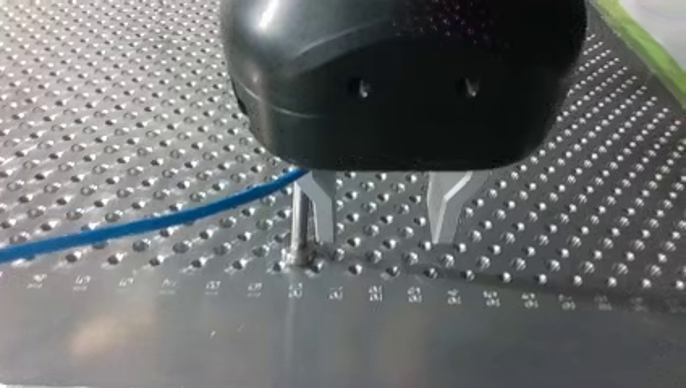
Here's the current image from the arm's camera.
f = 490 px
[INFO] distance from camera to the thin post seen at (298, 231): 24.6cm.
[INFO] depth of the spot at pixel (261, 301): 23.5cm.
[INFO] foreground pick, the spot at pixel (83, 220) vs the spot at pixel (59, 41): The spot at pixel (83, 220).
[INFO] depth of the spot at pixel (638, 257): 28.5cm.
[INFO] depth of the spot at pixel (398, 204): 29.8cm.
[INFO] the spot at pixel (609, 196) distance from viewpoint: 32.8cm.
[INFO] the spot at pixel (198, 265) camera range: 24.9cm.
